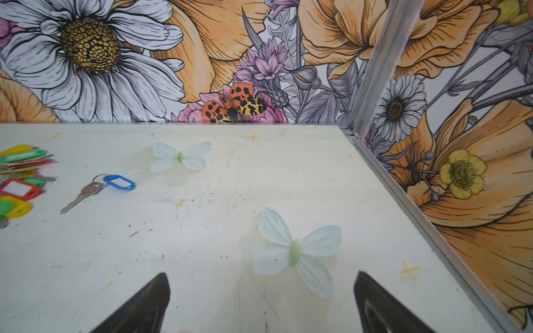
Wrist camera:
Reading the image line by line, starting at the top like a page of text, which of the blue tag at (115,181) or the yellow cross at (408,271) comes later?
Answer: the yellow cross
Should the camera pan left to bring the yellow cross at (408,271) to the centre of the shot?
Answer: no
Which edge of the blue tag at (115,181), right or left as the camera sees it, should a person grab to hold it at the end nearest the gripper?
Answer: right
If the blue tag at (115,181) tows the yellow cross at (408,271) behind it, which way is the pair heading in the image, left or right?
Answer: left
